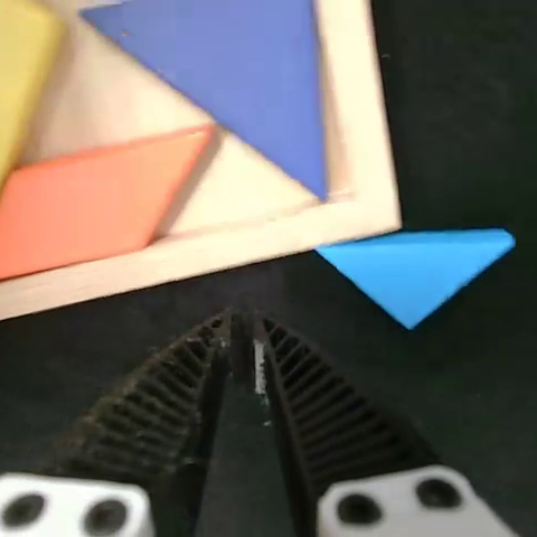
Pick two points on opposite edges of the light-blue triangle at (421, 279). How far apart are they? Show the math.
Actual size ≈ 2.3 cm
Opposite edges: (413, 233), (428, 316)
Size in the image = √((428 − 413)² + (316 − 233)²) = 84 px
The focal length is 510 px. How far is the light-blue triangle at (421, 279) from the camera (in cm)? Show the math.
Depth = focal length × actual size / size in the image = 510 × 2.3 / 84 = 14.0 cm
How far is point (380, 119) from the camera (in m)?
0.117
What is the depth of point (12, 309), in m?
0.139
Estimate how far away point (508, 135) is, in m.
0.121
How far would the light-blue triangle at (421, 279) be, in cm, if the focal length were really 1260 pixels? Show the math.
Depth = focal length × actual size / size in the image = 1260 × 2.3 / 84 = 34.5 cm
